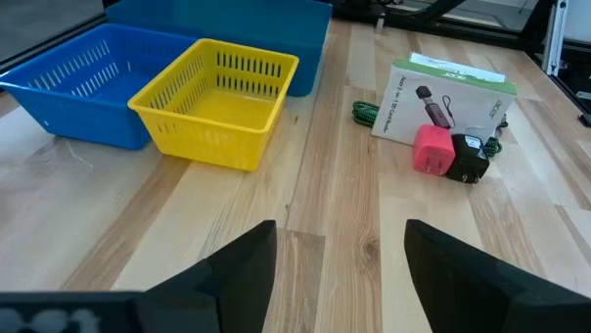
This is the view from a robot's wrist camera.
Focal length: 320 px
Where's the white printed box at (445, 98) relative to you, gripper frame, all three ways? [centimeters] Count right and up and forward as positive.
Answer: (+11.6, +2.4, +21.9)
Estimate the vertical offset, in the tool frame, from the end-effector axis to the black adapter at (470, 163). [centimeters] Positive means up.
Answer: -3.1
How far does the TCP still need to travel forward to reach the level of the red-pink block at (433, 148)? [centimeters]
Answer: 19.3
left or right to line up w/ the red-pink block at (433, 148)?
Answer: right
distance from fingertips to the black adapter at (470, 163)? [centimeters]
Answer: 23.3
